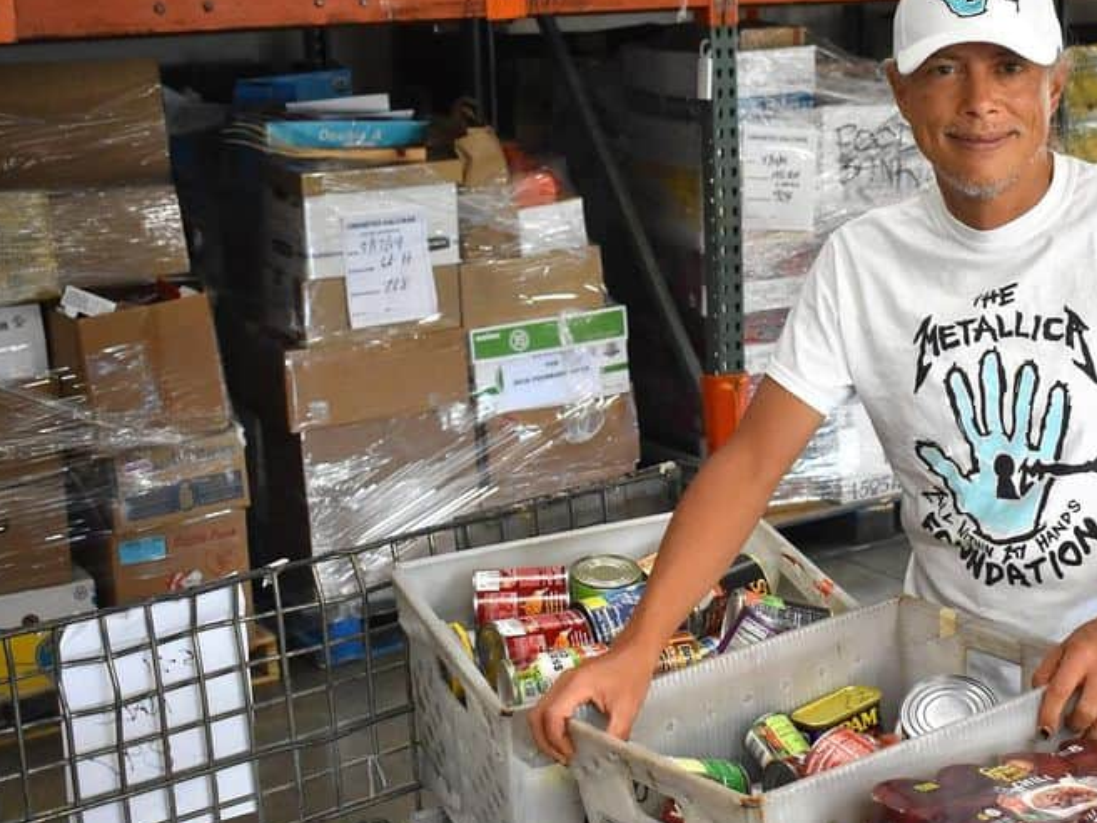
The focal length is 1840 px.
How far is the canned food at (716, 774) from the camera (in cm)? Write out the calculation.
Edge pixels: (670, 758), (750, 792)
Actual size ≈ 7.8 cm
Size in pixels = √((750 - 670)² + (792 - 758)²) = 87 px
Distance = focal length × actual size / size in pixels = 1840 × 7.8 / 87 = 165.0 cm
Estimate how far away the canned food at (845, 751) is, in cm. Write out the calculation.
Edge pixels: (800, 772), (880, 744)
Actual size ≈ 7.4 cm
Size in pixels = √((880 - 800)² + (772 - 744)²) = 85 px
Distance = focal length × actual size / size in pixels = 1840 × 7.4 / 85 = 160.2 cm
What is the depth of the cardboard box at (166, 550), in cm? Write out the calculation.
Edge pixels: (83, 566), (248, 530)
Actual size ≈ 38.7 cm
Size in pixels = √((248 - 83)² + (566 - 530)²) = 169 px
Distance = focal length × actual size / size in pixels = 1840 × 38.7 / 169 = 421.3 cm
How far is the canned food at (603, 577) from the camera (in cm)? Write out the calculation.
Edge pixels: (568, 578), (646, 575)
Actual size ≈ 8.6 cm
Size in pixels = √((646 - 568)² + (578 - 575)²) = 78 px
Distance = focal length × actual size / size in pixels = 1840 × 8.6 / 78 = 202.9 cm
